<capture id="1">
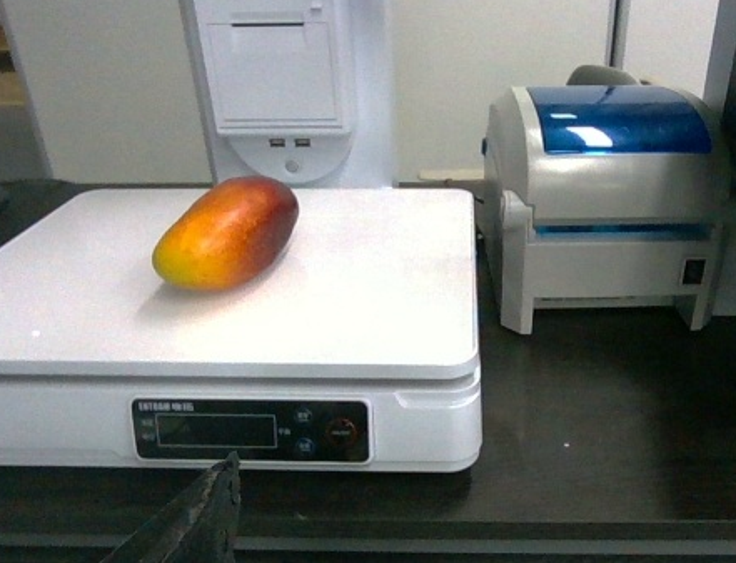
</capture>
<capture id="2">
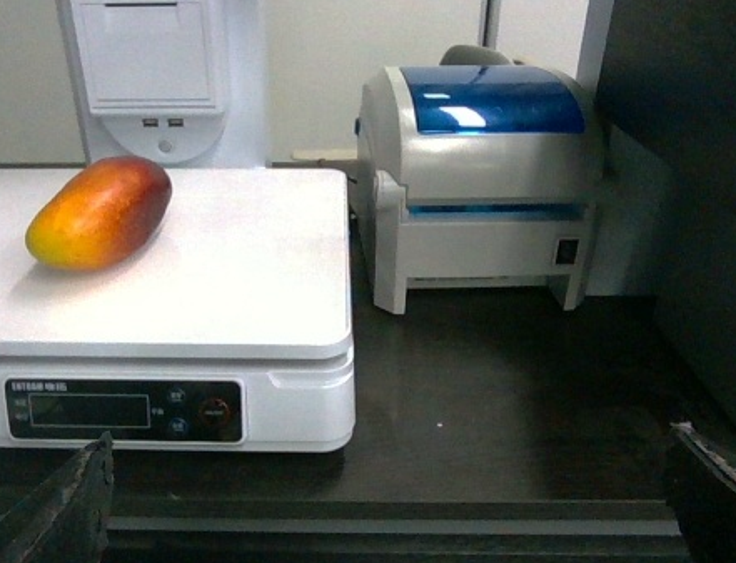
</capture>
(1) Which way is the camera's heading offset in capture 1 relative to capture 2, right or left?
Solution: left
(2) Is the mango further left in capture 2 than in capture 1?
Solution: yes
